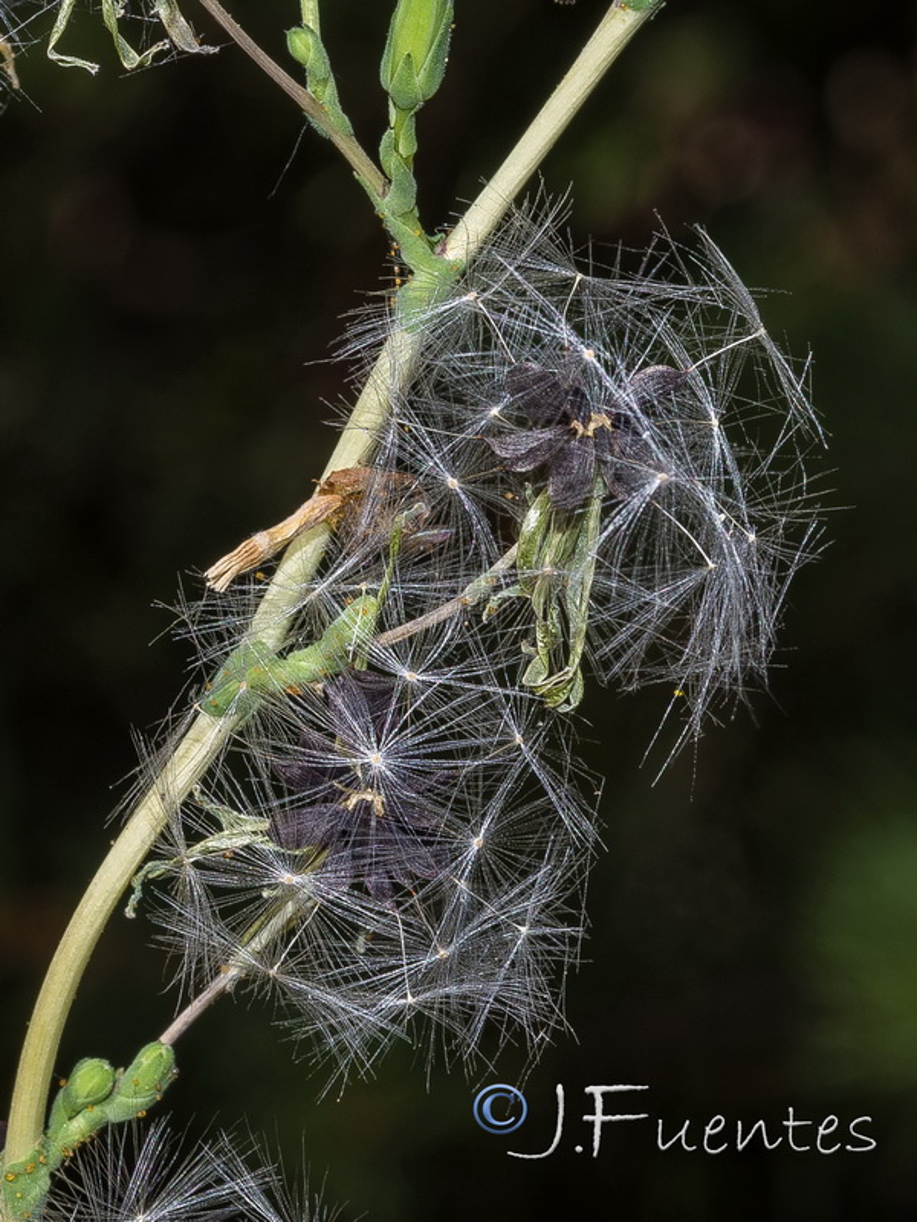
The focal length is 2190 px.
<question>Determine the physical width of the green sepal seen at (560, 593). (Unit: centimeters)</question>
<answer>0.3 centimeters</answer>
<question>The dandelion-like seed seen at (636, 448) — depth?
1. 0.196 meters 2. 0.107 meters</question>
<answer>2</answer>
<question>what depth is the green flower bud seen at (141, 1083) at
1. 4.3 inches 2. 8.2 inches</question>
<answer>1</answer>
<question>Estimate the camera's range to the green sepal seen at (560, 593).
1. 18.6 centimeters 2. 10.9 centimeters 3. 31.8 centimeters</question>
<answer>2</answer>
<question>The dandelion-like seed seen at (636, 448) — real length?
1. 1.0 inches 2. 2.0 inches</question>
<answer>1</answer>
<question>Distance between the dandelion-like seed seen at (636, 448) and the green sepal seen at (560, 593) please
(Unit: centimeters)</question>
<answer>0.8 centimeters</answer>
